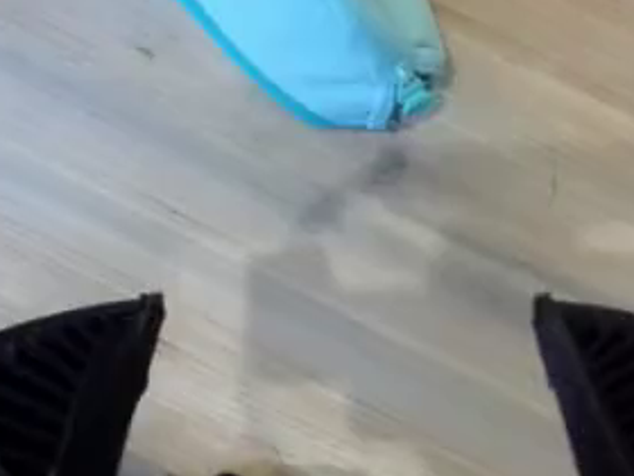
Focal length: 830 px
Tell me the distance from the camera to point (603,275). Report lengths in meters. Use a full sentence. From where the picture was taken, point (603,275) is about 0.395 metres away.
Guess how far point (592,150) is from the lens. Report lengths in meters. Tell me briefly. Point (592,150) lies at roughly 0.388 metres from the camera.
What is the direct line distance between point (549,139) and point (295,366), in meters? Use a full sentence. A string stretched from point (549,139) to point (295,366) would measure 0.164 metres.
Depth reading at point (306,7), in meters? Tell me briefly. Judging by eye, point (306,7) is 0.315 metres from the camera.
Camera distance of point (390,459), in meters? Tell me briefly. The camera is separated from point (390,459) by 0.413 metres.
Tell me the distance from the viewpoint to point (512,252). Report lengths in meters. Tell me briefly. The range from the camera to point (512,252) is 0.397 metres.
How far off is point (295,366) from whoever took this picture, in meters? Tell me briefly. The scene depth at point (295,366) is 0.411 metres.
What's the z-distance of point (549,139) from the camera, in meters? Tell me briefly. The distance from the camera to point (549,139) is 0.389 metres.
